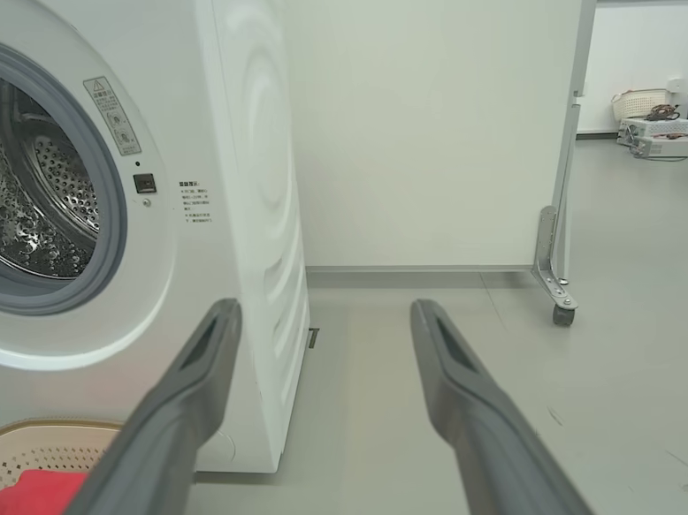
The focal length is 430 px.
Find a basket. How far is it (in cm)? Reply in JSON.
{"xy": [633, 103], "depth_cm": 310.1}
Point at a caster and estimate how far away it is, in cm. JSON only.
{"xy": [562, 314], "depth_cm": 97.1}
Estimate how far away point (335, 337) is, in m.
1.049
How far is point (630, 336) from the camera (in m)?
0.929
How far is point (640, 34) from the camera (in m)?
2.914
